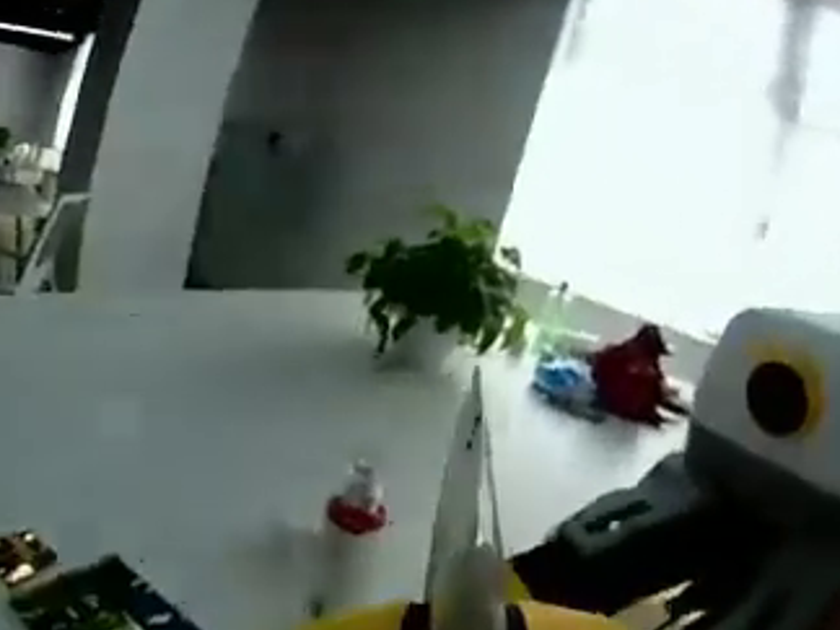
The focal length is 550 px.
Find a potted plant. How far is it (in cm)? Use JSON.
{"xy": [444, 289], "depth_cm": 110.7}
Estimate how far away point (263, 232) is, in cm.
348.2
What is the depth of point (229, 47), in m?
2.615
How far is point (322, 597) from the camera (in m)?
0.399
